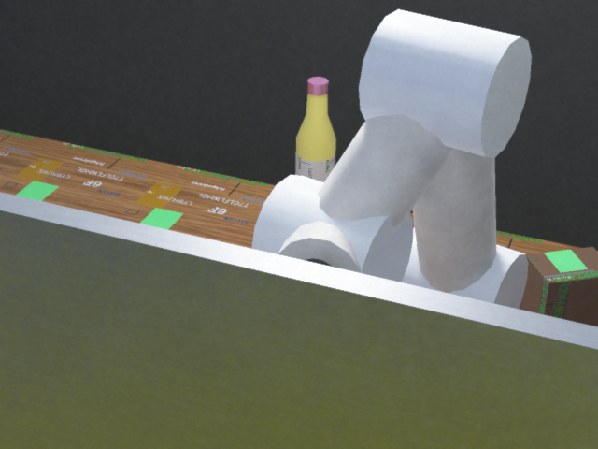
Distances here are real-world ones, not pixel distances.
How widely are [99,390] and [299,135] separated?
2.788 ft

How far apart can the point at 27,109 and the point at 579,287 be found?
1453 millimetres

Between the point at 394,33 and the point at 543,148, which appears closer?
the point at 394,33

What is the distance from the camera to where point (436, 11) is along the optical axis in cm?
177.9

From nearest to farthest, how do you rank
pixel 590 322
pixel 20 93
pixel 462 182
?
pixel 462 182
pixel 590 322
pixel 20 93

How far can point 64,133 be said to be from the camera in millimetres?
2226

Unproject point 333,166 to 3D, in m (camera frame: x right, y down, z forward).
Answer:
(0.051, -0.088, 1.507)

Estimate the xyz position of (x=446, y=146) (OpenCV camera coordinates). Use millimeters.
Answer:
(131, -69, 888)

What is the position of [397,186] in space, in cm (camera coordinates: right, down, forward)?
(8.8, -3.4, 89.6)

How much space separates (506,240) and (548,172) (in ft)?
1.236

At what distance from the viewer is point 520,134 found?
1833 mm

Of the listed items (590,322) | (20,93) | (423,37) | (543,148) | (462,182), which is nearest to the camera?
(423,37)

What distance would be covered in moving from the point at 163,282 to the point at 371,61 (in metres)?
0.346

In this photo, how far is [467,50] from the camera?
843mm

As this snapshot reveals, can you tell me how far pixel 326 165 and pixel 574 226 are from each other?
62.2 centimetres

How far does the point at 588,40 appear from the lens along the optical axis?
170.6 cm

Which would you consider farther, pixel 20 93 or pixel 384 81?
pixel 20 93

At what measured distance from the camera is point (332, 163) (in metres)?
1.502

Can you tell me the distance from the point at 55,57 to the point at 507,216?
100.5 centimetres

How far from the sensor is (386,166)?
2.920ft

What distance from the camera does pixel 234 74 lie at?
1.993 meters

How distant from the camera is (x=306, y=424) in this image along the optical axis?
63.0 centimetres
